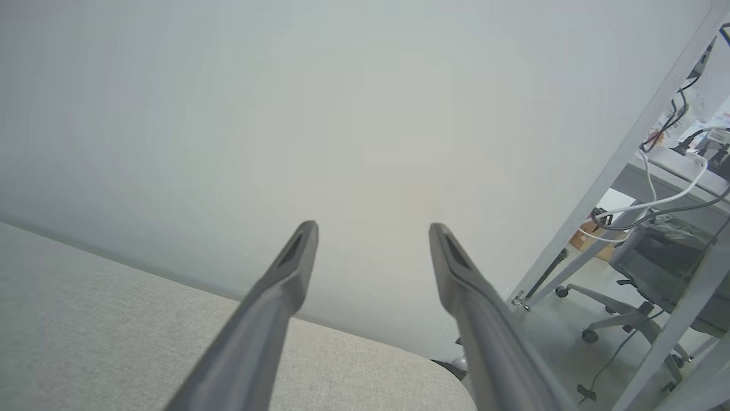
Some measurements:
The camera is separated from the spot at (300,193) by 416 millimetres.
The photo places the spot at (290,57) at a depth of 347 millimetres.
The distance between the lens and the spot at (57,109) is 395 millimetres.
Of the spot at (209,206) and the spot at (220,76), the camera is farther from the spot at (209,206).
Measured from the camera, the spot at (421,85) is 334 millimetres away.
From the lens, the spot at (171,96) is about 379 millimetres away.
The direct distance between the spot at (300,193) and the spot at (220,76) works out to 187 millimetres.
